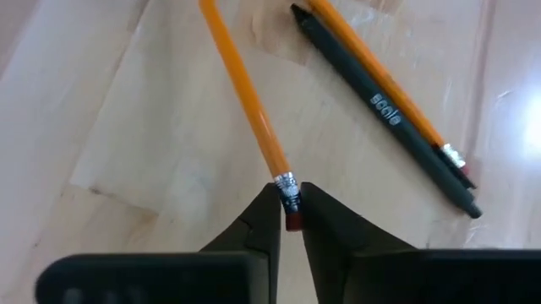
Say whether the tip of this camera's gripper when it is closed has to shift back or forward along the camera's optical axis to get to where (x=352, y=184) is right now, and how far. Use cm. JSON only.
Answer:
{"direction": "forward", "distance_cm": 2.8}

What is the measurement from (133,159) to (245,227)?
0.08m

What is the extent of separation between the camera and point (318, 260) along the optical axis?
0.267 feet

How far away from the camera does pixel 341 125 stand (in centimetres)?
14.1

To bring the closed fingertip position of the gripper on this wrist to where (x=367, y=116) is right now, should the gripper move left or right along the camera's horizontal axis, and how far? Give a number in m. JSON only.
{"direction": "right", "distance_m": 0.041}

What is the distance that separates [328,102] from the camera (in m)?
0.14

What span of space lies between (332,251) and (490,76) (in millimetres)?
159

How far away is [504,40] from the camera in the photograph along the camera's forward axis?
0.16 meters

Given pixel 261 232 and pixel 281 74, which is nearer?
pixel 261 232

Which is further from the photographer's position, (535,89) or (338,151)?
(535,89)

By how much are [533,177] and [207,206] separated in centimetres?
17.8

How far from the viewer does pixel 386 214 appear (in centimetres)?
13.8

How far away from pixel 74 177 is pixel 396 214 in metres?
0.15

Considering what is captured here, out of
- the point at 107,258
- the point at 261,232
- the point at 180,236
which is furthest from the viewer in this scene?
the point at 180,236

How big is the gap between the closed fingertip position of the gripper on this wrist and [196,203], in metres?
0.05

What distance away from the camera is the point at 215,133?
0.13 metres

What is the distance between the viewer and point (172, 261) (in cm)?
3.4

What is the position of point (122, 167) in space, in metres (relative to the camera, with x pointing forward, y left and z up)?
(0.125, 0.067, -0.008)

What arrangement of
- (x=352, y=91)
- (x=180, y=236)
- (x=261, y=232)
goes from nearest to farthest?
(x=261, y=232)
(x=180, y=236)
(x=352, y=91)

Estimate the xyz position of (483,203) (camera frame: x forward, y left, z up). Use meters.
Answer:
(0.145, -0.115, -0.028)

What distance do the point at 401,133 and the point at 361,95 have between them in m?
0.03

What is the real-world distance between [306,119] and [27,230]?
0.441 ft

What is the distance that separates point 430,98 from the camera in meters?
0.15

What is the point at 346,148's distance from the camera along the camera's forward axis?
0.458 feet

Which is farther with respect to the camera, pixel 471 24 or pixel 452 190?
pixel 471 24

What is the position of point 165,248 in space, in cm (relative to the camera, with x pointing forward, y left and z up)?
(12.2, 4.6, -4.4)

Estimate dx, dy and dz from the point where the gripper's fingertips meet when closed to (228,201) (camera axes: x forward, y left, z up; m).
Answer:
(0.020, 0.029, -0.005)
